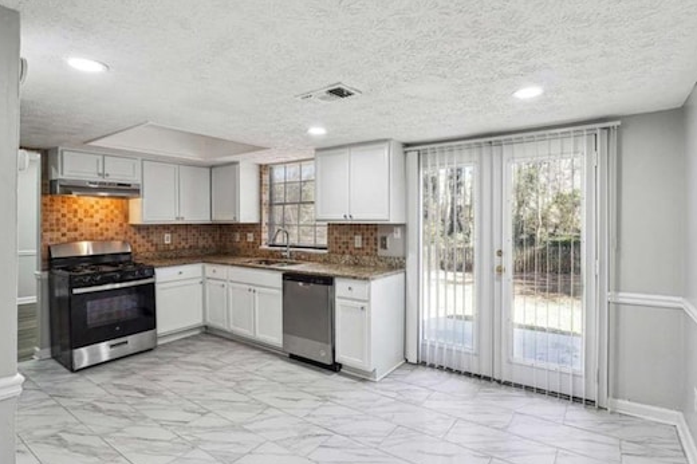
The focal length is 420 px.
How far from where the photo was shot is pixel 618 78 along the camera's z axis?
2.19 meters

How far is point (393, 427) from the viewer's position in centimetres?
280

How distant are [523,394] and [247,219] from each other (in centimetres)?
362

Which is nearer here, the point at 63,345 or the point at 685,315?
the point at 685,315

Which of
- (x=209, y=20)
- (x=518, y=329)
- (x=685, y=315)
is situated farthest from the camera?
(x=518, y=329)

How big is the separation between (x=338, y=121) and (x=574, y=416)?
2730mm

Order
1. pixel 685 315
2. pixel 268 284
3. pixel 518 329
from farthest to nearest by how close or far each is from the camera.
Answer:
pixel 268 284
pixel 518 329
pixel 685 315

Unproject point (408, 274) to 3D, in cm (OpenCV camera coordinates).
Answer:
(58, 41, 402)

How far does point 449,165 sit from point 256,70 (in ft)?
7.17

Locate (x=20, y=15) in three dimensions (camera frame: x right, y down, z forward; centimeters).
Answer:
(-120, -79, 152)

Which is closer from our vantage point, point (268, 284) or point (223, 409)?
point (223, 409)

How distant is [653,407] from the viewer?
9.48 ft

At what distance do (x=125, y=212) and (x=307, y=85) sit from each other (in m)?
3.56

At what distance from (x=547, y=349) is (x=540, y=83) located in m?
2.10

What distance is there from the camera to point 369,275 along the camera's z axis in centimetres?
364

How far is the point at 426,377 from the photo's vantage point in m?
3.69

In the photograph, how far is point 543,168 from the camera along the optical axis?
3.28 meters

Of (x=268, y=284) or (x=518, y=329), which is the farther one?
(x=268, y=284)

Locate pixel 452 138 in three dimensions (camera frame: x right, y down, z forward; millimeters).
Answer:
(933, -836, 3712)

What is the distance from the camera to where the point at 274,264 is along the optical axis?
4701mm

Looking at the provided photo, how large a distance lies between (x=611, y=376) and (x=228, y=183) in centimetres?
443

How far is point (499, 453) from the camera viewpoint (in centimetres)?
247

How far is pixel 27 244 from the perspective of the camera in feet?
14.3
